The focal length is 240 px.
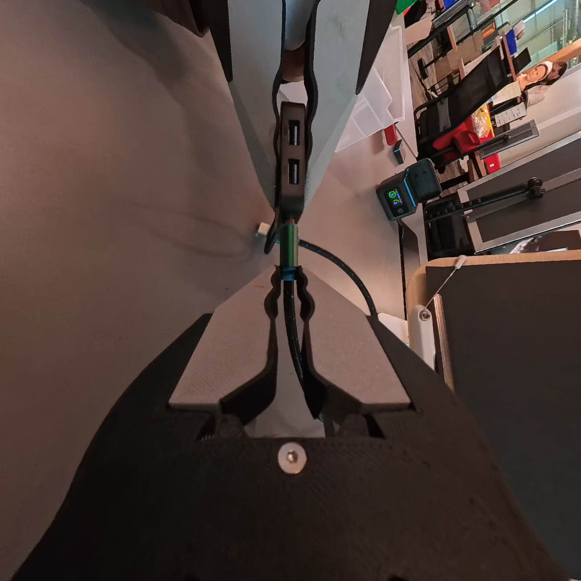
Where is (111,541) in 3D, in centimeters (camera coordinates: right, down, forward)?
(-2.9, 4.1, 3.9)

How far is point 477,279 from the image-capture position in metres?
0.285

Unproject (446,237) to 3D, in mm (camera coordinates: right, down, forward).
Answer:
(1298, -440, 2032)

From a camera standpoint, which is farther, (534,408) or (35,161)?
(534,408)

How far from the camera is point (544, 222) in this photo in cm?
58.6

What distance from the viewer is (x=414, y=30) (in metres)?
2.626

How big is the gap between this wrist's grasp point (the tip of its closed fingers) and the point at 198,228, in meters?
0.099

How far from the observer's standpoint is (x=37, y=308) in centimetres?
13.1

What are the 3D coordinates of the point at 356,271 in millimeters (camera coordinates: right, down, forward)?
(100, -29, 373)

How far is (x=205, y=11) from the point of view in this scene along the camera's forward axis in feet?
0.359

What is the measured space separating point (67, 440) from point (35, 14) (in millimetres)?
253

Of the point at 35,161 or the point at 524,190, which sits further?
the point at 524,190

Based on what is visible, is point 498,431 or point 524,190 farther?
point 524,190

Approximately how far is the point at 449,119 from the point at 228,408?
2819 millimetres

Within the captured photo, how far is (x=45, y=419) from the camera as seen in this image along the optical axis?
0.413 feet

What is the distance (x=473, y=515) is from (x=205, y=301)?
187 mm

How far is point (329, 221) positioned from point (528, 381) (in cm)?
28.4

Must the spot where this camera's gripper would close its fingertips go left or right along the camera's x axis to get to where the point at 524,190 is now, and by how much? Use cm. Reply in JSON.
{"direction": "right", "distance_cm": 58.7}

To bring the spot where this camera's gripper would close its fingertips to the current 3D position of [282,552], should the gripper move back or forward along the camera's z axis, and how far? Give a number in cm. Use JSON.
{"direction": "back", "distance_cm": 11.4}

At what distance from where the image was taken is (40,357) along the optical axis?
0.129m

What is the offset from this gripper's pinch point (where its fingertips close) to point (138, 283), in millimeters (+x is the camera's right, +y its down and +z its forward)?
(-103, 9, 13)

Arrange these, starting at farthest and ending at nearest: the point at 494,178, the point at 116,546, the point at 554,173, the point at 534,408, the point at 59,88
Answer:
the point at 494,178, the point at 554,173, the point at 534,408, the point at 59,88, the point at 116,546

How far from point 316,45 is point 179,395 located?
0.160 meters

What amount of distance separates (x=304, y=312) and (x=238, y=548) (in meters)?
0.080

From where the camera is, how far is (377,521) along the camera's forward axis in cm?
4.2

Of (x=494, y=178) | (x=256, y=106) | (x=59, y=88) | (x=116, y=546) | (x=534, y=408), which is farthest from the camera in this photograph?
(x=494, y=178)

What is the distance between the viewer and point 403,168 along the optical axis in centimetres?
61.4
